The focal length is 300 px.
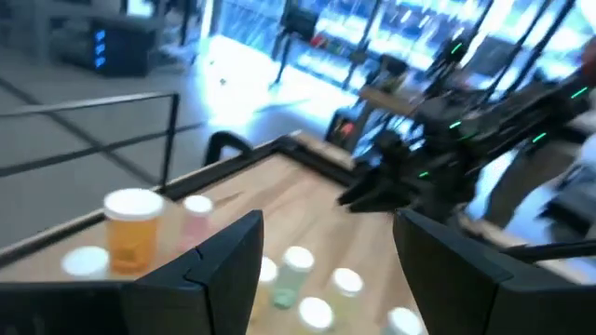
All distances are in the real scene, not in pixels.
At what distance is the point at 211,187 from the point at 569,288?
50.3cm

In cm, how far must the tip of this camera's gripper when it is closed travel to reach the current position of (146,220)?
20.5

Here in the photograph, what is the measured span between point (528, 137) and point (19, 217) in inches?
71.18

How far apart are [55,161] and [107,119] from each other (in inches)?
24.72

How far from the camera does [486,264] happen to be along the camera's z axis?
64 millimetres

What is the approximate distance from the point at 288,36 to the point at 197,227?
12.653 feet

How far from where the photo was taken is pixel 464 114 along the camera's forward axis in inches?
17.81

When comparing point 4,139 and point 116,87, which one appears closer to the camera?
point 4,139

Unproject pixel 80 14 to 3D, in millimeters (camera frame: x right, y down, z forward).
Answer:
(-1949, -1381, 2638)

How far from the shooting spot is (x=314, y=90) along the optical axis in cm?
390.2

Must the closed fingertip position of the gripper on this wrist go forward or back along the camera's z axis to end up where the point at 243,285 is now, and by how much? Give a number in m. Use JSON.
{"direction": "back", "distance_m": 0.029}

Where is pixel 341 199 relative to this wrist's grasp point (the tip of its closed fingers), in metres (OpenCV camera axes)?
(0.056, 0.029, 0.388)

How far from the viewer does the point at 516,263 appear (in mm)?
65

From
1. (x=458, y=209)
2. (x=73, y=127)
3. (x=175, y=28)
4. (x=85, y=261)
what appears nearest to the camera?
(x=85, y=261)

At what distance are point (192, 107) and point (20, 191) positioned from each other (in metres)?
1.622

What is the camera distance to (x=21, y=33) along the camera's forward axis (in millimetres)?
2676

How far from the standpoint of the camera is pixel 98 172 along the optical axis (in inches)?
66.08

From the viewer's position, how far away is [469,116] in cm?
46.6

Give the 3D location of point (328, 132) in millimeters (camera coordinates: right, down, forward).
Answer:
(226, -311, 2486)

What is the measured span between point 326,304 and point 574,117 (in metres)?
0.620

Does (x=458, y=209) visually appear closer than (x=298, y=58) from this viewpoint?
Yes

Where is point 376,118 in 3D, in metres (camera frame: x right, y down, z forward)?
(0.492, -0.336, 1.954)

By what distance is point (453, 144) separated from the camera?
46.9 centimetres

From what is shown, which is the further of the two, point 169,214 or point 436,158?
point 436,158

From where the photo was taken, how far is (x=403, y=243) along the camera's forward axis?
0.316ft

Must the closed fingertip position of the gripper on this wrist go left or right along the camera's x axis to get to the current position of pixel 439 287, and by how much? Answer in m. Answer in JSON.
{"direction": "right", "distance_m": 0.025}

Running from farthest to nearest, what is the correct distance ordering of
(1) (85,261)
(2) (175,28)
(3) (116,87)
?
(2) (175,28), (3) (116,87), (1) (85,261)
